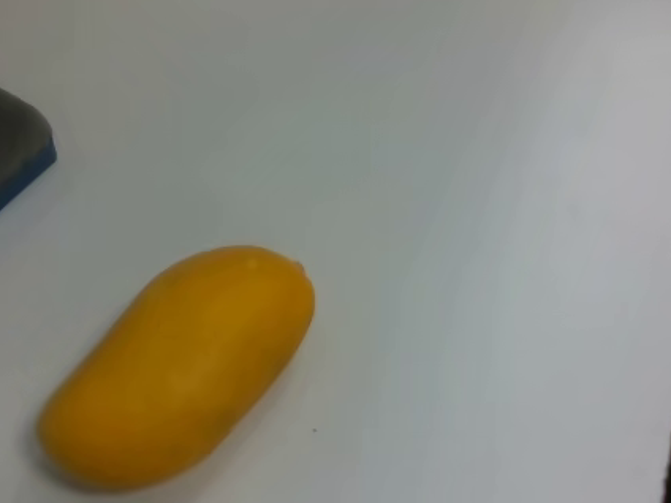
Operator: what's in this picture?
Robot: It shows a yellow-orange mango-shaped item on a pale surface, with part of a grey and blue object at the left edge.
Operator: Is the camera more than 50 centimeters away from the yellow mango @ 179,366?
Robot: No
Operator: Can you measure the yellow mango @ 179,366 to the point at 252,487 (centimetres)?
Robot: 4.7
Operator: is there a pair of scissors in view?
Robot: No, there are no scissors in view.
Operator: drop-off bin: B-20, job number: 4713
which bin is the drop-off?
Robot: Bin B-20
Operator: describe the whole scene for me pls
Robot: A smooth yellow-orange mango, or a model of one, lies on a plain pale surface at the lower left. A dark grey object with a blue lower edge is partly cut off at the left side. The rest of the surface is mostly empty.
